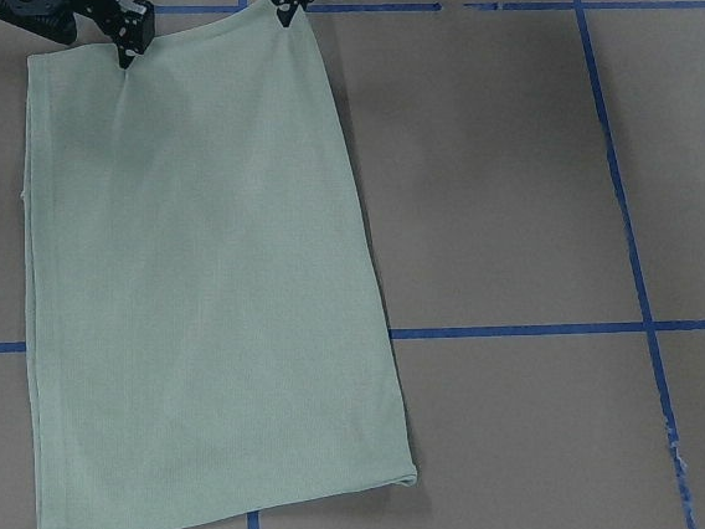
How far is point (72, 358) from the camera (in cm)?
81.1
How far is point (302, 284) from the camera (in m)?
0.848
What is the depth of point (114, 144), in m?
0.916
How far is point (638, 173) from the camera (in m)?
0.933
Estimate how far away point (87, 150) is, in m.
0.900
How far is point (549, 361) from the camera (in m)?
0.840
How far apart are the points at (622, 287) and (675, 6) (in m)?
0.378
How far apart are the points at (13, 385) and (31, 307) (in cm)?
7.5
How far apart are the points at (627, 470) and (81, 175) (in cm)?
61.1
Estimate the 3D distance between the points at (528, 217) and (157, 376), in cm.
41.4
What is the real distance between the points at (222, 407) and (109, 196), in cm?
25.1
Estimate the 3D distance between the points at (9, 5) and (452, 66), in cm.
48.1
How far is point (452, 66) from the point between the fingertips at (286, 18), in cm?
20.3
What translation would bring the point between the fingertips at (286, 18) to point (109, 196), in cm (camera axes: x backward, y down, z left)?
2.9, 19.2, 18.2
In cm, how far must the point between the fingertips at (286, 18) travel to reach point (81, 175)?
27.3
